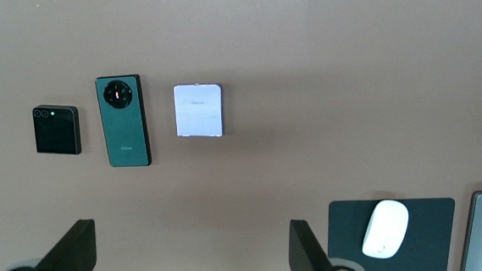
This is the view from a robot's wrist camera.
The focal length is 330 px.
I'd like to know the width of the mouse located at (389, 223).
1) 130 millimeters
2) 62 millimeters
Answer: 2
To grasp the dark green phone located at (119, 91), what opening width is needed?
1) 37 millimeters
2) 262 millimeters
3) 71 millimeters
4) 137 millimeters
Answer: 3
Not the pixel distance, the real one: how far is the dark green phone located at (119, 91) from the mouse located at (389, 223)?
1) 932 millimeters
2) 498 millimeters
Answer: 2
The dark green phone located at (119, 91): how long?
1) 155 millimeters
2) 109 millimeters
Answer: 1
